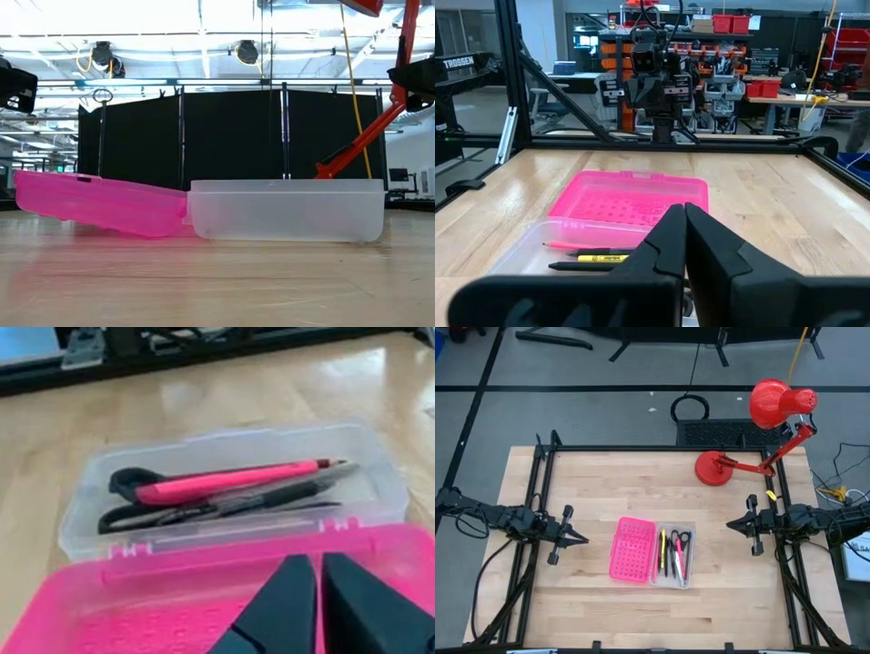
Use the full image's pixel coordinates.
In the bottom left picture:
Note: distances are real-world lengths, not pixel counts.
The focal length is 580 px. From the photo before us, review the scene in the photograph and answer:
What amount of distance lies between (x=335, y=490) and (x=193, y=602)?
15.2 cm

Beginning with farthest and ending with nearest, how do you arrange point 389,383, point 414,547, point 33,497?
1. point 389,383
2. point 33,497
3. point 414,547

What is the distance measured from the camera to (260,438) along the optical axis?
0.46 meters

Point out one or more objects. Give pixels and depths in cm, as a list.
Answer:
- pink-red pen (225, 479): 40.7 cm

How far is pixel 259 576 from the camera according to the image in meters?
0.34

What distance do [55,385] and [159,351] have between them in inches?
5.40

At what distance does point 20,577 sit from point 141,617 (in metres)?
0.11

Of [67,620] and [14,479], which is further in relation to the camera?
[14,479]

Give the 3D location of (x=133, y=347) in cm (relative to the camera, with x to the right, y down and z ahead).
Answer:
(-10.6, -18.2, 73.8)

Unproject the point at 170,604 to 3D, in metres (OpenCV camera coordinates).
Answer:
(-0.027, 0.067, 0.347)

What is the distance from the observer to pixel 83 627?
13.48 inches

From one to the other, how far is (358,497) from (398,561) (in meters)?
0.10

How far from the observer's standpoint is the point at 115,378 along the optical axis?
0.74 metres

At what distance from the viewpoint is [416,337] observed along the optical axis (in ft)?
2.39

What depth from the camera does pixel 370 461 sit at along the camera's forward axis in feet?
1.47

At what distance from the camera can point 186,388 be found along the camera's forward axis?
26.58 inches

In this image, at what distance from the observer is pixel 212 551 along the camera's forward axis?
0.34m

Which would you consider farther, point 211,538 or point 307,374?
point 307,374
